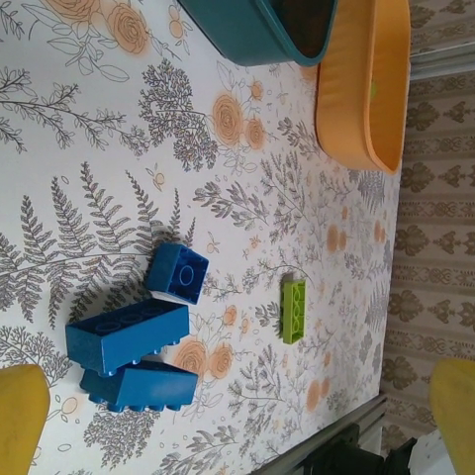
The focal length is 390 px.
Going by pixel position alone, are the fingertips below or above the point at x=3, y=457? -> Above.
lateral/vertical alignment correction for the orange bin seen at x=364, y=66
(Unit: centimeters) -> Right: 13.6 cm, up: 5.8 cm.
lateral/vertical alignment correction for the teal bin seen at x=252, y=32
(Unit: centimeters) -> Right: 1.2 cm, up: 8.4 cm.
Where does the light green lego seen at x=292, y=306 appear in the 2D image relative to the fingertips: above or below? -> Above.
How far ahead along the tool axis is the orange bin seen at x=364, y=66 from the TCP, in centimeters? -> ~36.8 cm.
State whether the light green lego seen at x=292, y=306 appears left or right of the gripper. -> Right.
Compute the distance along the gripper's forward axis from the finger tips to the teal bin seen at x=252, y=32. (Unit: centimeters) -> ~21.6 cm.
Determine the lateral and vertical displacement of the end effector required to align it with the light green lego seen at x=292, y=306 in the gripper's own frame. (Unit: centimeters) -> Right: 6.1 cm, down: 16.7 cm.
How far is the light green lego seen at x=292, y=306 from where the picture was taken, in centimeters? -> ~40.2 cm.
